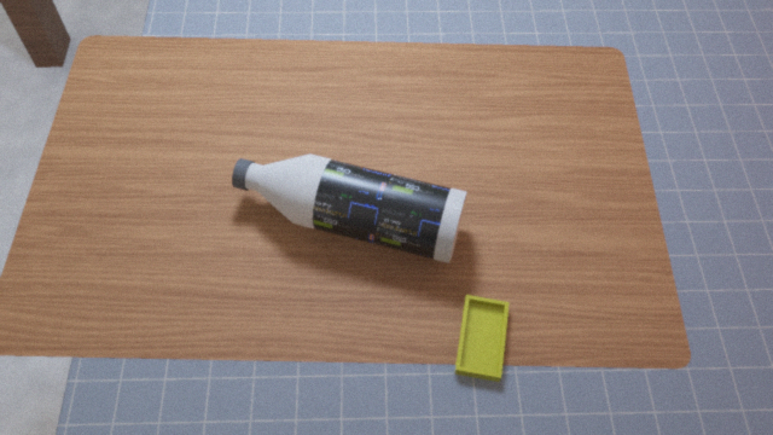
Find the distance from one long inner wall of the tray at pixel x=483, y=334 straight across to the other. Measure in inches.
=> About 1.3in
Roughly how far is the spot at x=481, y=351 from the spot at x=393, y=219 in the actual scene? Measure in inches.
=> About 5.7in
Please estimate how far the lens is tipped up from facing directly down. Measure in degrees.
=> About 33 degrees
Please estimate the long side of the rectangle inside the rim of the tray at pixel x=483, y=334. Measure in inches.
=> About 2.7in
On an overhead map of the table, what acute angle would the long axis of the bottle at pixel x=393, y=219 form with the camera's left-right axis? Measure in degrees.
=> About 16 degrees
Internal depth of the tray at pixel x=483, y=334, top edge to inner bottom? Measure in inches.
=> About 0.3in
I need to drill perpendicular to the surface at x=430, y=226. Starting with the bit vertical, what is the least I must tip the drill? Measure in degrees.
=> About 41 degrees
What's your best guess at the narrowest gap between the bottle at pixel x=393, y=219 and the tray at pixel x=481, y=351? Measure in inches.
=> About 1.3in
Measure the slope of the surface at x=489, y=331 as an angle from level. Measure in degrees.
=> About 0 degrees
